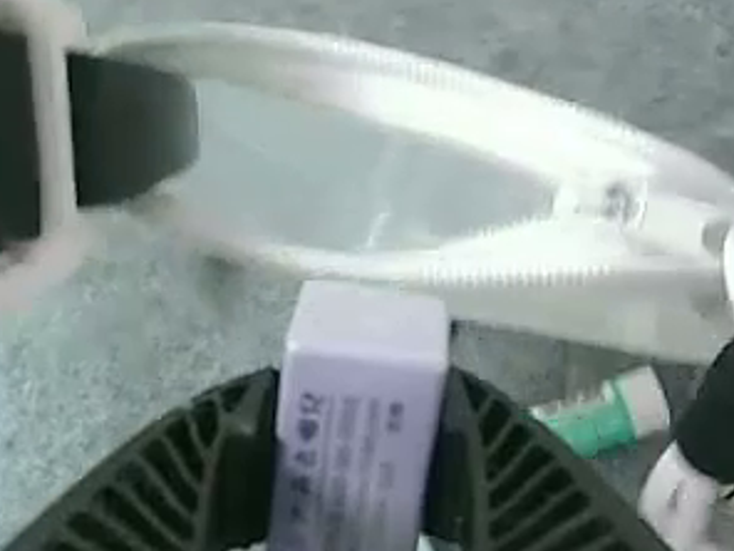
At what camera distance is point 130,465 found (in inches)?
4.41

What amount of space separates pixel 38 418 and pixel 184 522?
0.38m

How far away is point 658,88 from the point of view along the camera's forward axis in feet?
1.48

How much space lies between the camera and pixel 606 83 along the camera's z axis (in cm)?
46.3

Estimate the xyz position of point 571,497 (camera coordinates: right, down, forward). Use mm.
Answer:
(20, 21, 108)

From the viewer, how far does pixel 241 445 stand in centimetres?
11.8

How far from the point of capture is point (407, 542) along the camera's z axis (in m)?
0.12

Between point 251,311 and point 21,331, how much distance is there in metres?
0.11

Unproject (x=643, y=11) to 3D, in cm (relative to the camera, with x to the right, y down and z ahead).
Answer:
(12.1, -11.6, 47.9)

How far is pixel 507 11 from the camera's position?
512 millimetres

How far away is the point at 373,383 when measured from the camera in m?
0.12

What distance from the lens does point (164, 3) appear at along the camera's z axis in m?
0.59

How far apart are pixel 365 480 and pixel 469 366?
0.944 feet

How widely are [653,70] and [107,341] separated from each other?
0.835ft

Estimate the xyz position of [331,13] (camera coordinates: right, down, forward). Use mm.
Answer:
(-18, -130, 553)

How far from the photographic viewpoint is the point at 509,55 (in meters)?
0.49
